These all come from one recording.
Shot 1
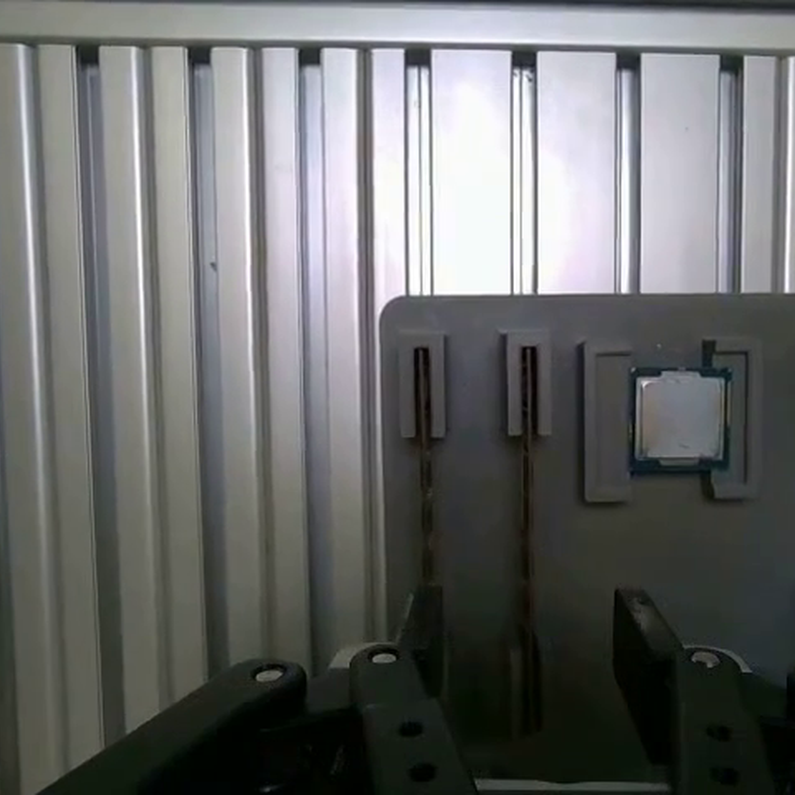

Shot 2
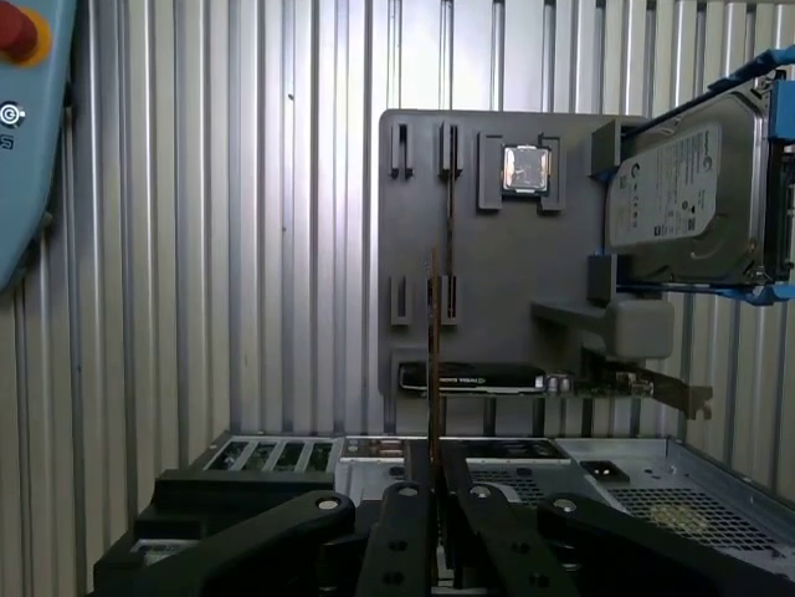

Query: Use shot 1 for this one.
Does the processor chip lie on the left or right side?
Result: right
